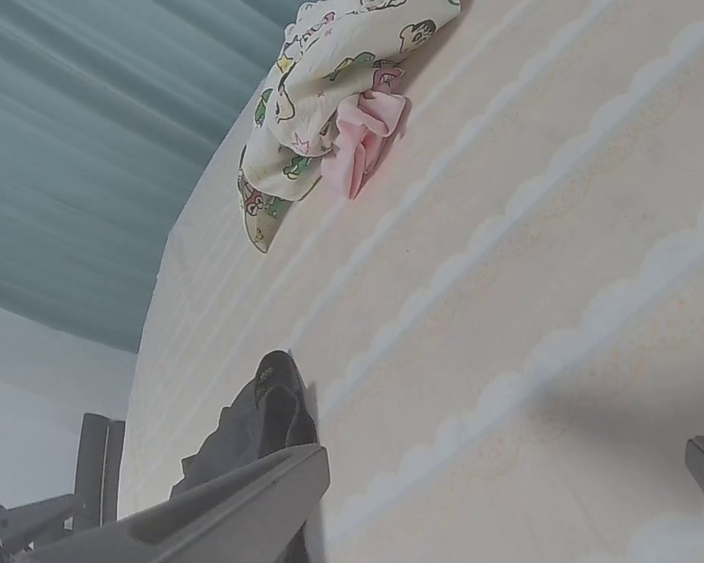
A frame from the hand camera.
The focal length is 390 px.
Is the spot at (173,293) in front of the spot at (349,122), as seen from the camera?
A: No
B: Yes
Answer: A
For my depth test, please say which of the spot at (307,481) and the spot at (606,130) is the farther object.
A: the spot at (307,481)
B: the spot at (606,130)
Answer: B
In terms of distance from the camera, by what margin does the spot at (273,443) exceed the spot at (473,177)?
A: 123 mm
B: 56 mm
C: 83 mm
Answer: B
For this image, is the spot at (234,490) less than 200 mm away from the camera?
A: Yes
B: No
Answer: A
